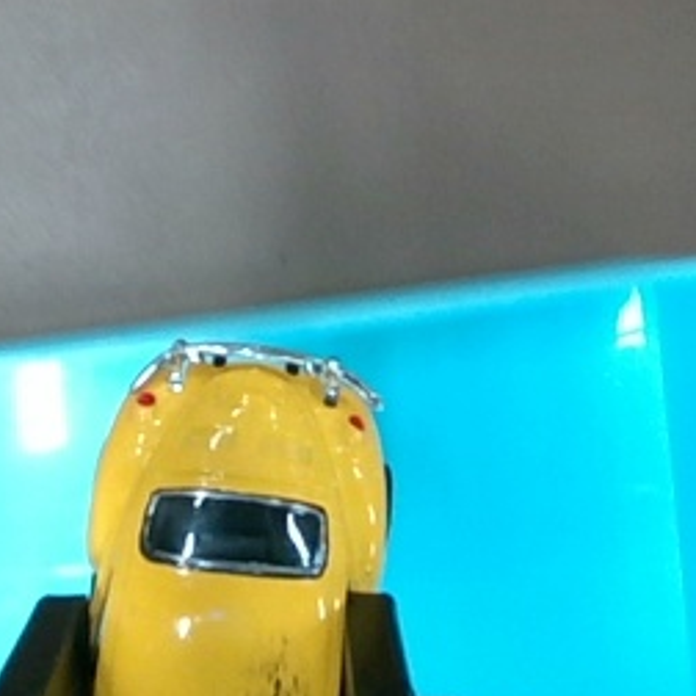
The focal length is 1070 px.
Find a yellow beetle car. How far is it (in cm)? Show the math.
Pixel: (236, 526)
Endpoints: (92, 615), (344, 645)
Apparent size = √((344 - 92)² + (645 - 615)²) = 254 px
True size ≈ 3.4 cm
Depth = focal length × true size / apparent size = 1070 × 3.4 / 254 = 14.3 cm
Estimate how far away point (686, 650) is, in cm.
35.9
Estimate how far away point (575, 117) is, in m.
0.349
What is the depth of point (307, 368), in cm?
17.1
